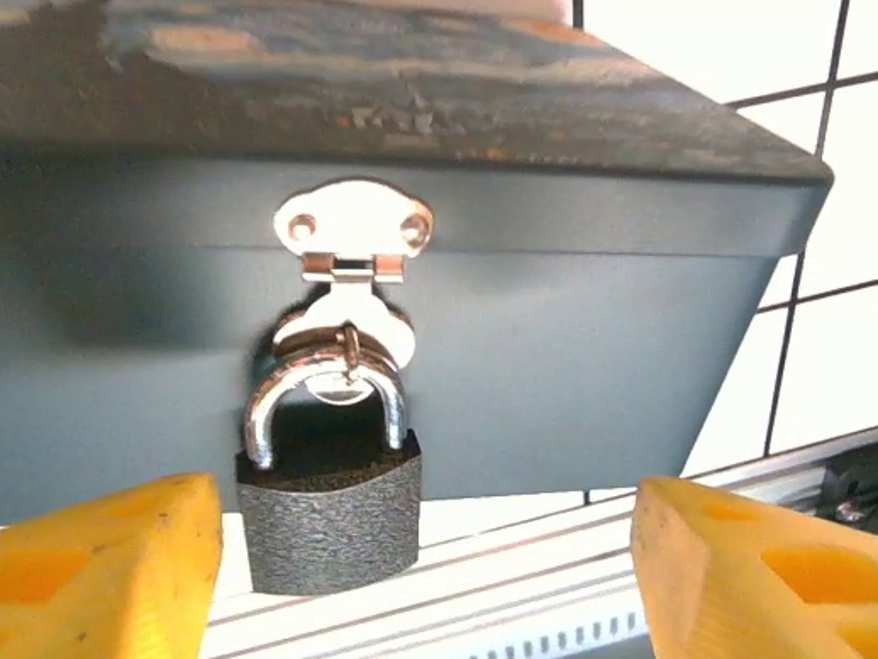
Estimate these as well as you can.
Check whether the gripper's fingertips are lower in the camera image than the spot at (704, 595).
no
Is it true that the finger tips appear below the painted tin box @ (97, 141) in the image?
yes
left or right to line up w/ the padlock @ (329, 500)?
left
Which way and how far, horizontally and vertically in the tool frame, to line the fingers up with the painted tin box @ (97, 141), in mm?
left by 43 millimeters, then up by 48 millimeters
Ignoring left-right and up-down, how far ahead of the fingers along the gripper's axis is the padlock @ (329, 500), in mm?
13 millimeters
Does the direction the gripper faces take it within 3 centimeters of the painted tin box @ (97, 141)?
no
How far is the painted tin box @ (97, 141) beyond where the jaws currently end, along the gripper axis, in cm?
1.6 centimeters
